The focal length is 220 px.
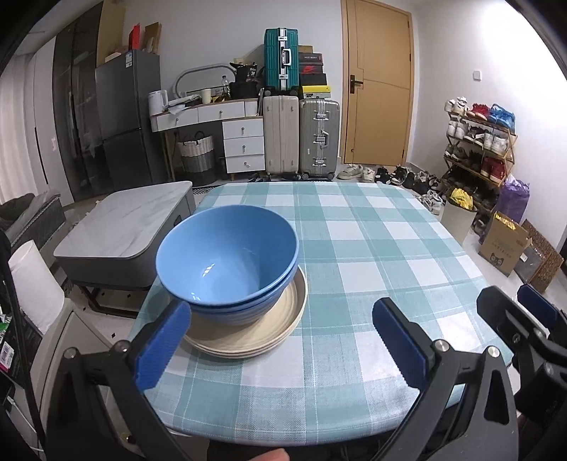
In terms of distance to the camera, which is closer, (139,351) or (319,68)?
(139,351)

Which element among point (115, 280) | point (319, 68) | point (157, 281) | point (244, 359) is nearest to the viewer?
point (244, 359)

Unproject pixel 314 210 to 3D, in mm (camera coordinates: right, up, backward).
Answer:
(83, 65, -555)

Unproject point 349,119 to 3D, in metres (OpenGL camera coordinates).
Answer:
(0.749, 1.281, -2.069)

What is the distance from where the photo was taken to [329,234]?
0.468 m

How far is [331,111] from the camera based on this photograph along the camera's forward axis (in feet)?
5.148

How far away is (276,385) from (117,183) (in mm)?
2318

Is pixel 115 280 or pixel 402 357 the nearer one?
pixel 402 357

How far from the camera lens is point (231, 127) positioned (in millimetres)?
1620

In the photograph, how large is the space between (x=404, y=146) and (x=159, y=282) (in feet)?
9.449

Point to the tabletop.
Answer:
[372, 248]

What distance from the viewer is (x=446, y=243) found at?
0.428 m

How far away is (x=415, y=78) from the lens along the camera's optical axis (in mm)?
1730

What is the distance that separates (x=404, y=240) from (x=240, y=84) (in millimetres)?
1712

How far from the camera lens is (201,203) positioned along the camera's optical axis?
598 mm

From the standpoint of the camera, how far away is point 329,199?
0.609 m

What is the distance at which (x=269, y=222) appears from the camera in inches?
11.47

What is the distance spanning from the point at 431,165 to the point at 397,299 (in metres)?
2.406
